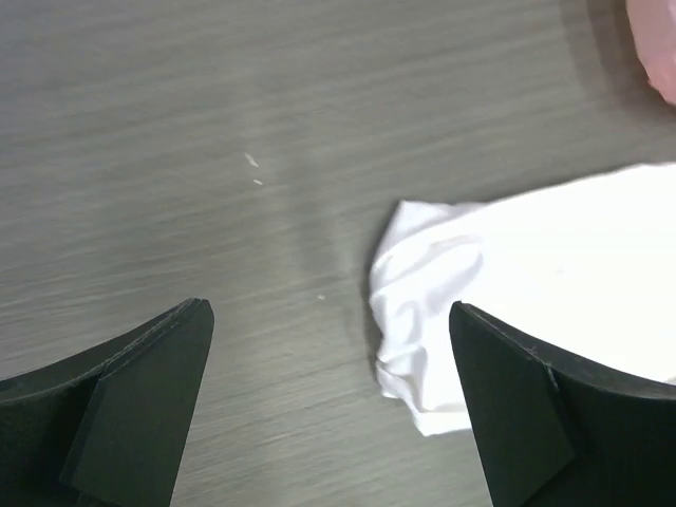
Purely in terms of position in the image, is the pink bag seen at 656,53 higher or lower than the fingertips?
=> higher
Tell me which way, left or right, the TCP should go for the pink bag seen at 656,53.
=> right
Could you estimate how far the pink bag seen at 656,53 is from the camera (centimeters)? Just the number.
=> 30.1
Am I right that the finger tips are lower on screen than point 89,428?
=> no
